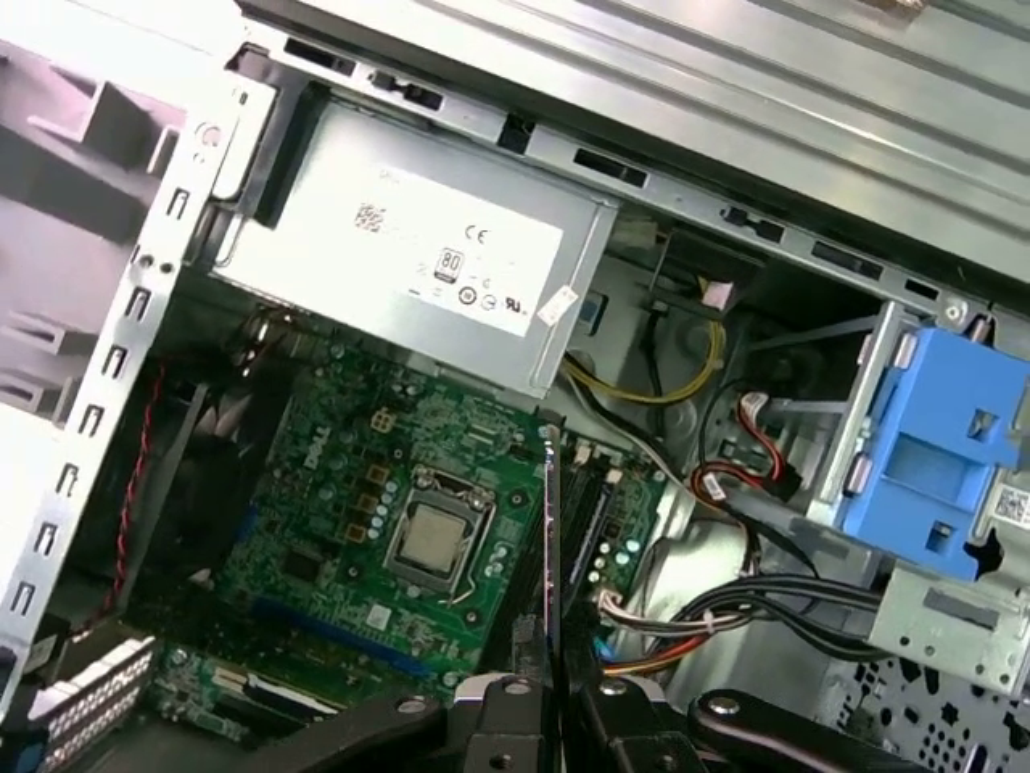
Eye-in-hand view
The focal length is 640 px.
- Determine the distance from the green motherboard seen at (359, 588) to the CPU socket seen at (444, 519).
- approximately 0.066 m
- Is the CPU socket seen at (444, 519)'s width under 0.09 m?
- yes
